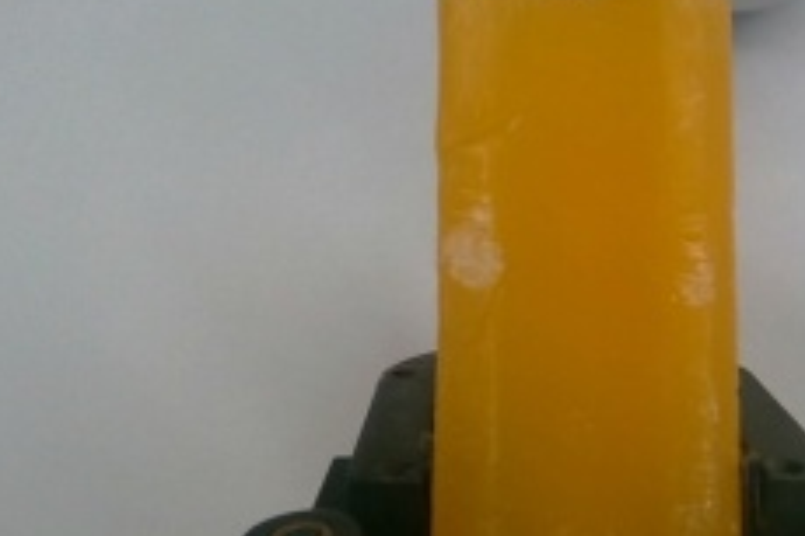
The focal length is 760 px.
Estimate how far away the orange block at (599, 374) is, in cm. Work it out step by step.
Physical span ~ 2.8 cm
Opposite edges: (439, 374), (733, 374)
Span in pixels = 733 - 439 = 294 px
Distance = focal length * physical span / span in pixels = 760 * 2.8 / 294 = 7.2 cm
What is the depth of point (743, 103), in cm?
22.3
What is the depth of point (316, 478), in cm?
19.8
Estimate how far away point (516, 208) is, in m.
0.073
